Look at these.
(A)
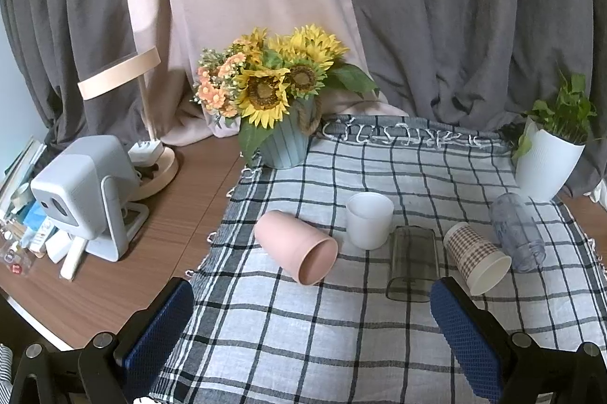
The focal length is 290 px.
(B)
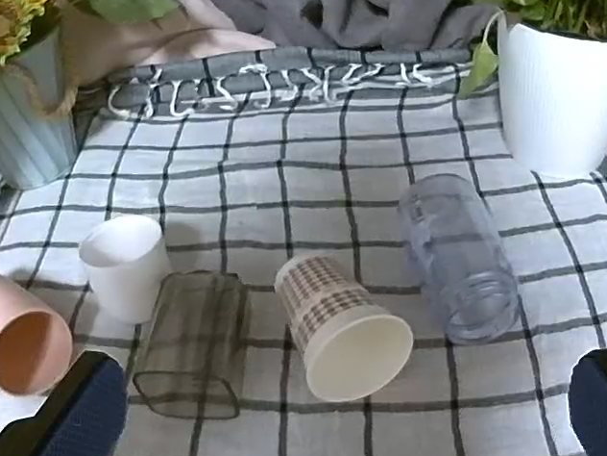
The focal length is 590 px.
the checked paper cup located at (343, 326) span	102 millimetres
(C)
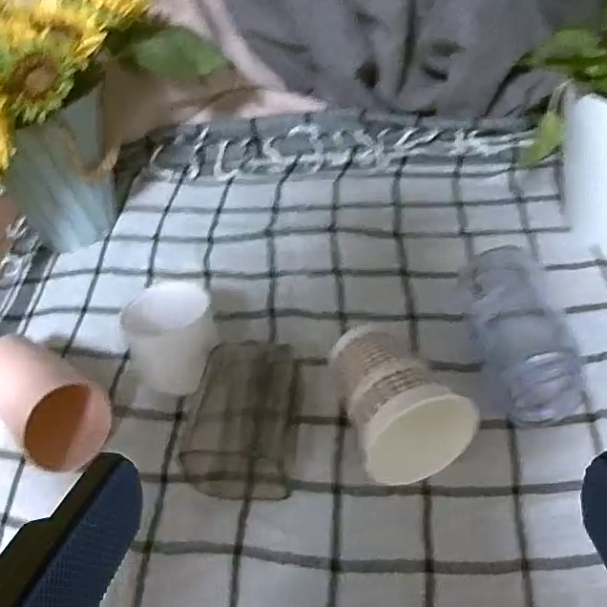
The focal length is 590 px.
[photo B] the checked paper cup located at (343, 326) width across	62 millimetres
